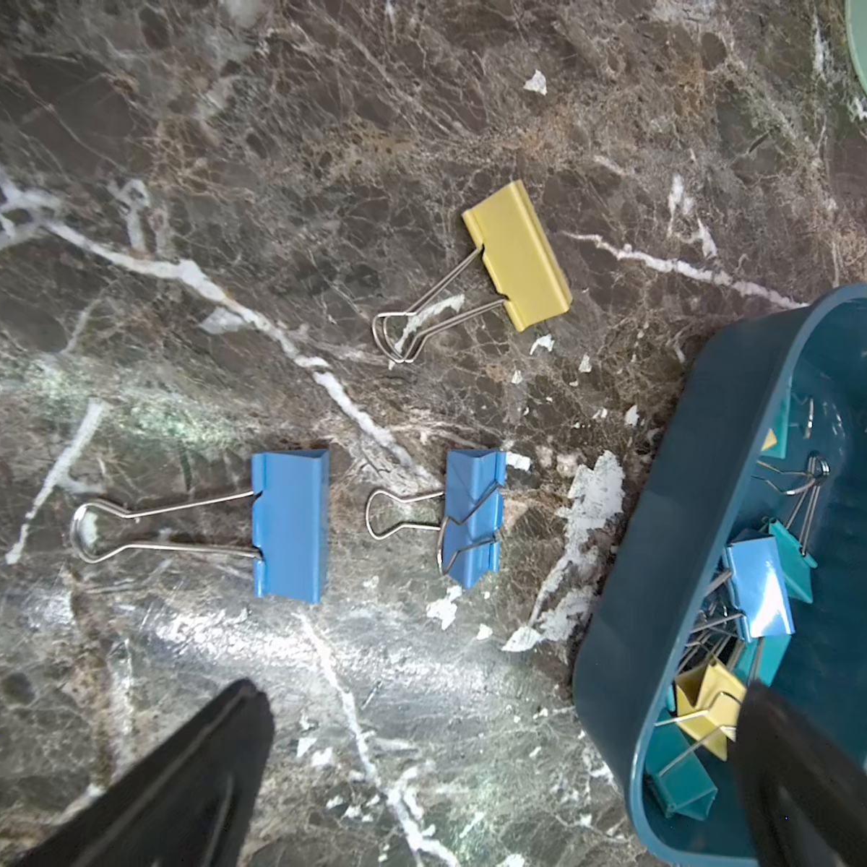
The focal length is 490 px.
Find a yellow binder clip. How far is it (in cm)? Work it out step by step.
Location: (501, 224)
Endpoints: (372, 322), (548, 243)
Span in pixels = √((548 − 372)² + (322 − 243)²) = 193 px
True span ≈ 7.5 cm
Distance = focal length × true span ÷ span in pixels = 490 × 7.5 ÷ 193 = 19.0 cm
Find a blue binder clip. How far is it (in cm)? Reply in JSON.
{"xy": [290, 489], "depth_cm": 17.4}
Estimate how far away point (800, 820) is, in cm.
8.0
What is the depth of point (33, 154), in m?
0.15
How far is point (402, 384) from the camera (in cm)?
19.9
